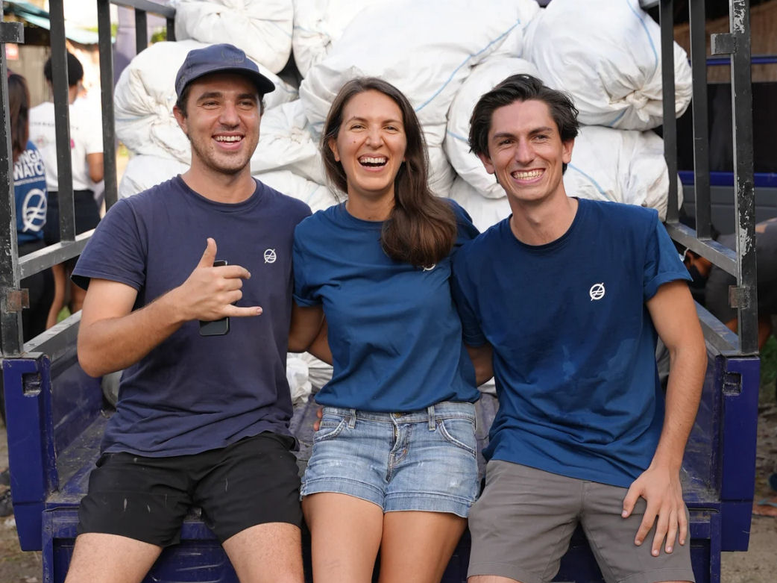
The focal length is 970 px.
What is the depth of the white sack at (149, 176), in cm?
370.1
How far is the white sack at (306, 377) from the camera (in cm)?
334.8
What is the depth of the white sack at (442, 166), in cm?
368.8
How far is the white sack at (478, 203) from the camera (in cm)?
362.1
